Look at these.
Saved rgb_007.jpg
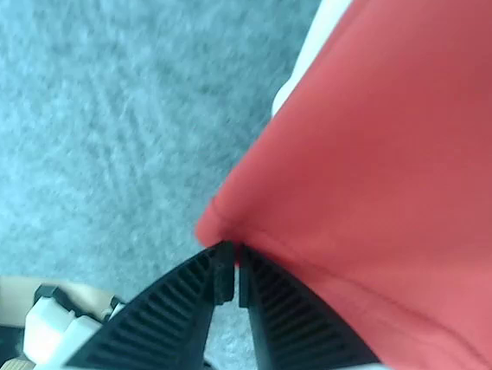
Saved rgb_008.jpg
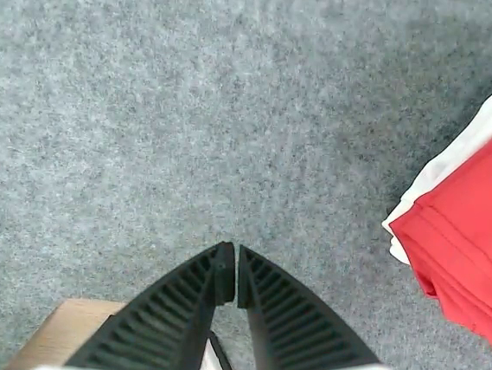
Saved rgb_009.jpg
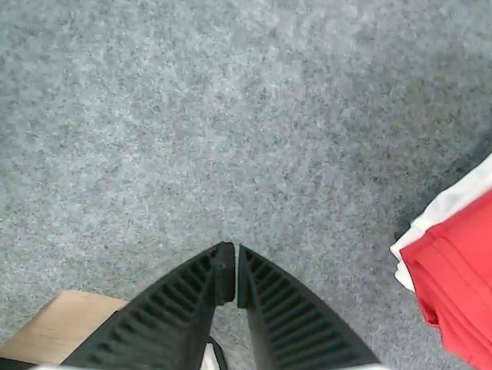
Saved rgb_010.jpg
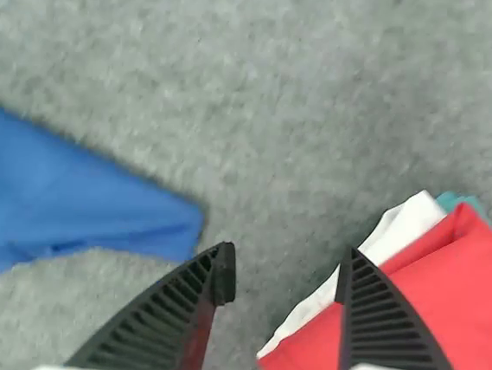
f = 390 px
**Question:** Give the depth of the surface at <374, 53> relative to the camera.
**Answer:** 278 millimetres.

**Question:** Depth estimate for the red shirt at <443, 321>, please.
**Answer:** 212 millimetres.

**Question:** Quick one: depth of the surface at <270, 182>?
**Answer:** 277 millimetres.

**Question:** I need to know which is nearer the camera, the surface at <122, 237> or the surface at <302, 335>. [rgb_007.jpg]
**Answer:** The surface at <302, 335>.

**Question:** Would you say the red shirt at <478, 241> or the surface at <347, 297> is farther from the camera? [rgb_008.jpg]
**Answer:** The surface at <347, 297>.

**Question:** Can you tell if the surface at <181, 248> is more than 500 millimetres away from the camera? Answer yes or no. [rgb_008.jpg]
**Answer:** No.

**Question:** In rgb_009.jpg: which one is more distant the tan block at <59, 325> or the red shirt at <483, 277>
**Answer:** The tan block.

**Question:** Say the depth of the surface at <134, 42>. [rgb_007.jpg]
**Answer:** 151 millimetres.

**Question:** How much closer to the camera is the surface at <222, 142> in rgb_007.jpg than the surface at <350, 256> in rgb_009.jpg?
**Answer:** 82 millimetres.

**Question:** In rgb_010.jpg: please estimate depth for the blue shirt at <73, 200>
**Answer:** 234 millimetres.

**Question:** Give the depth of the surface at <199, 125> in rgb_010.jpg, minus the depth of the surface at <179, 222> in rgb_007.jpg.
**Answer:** 70 millimetres.

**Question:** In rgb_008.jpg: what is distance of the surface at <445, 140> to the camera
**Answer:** 235 millimetres.

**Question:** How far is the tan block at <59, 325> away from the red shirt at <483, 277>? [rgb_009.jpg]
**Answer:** 253 millimetres.

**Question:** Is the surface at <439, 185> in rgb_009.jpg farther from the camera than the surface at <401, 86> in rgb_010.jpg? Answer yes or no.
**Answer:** No.

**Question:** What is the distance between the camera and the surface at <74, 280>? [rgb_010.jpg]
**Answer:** 266 millimetres.

